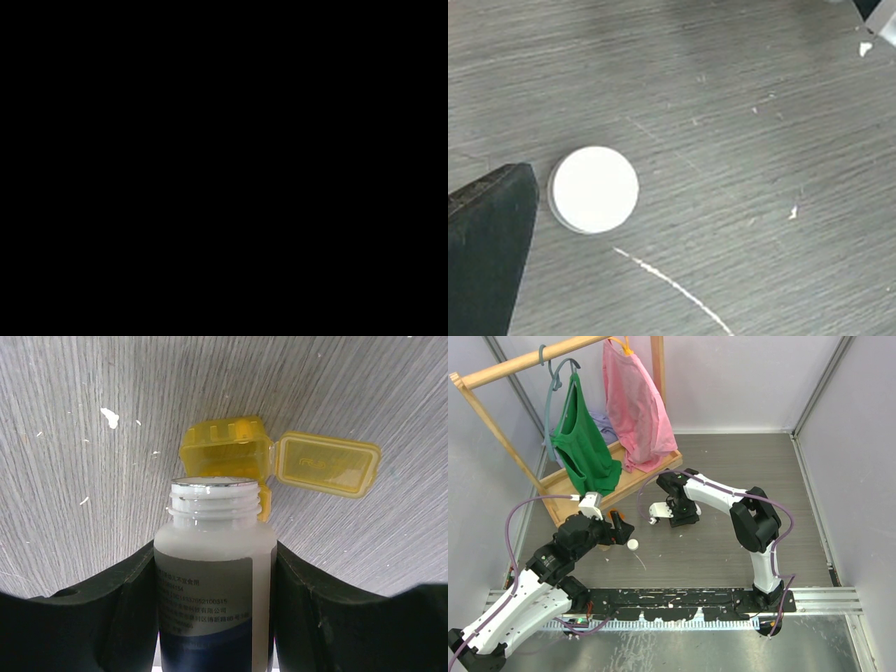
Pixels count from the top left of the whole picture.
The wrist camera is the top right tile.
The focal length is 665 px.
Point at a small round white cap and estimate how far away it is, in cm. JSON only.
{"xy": [594, 189], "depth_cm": 29.8}
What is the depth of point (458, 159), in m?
0.29
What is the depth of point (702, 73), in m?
0.34
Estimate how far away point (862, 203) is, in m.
0.37
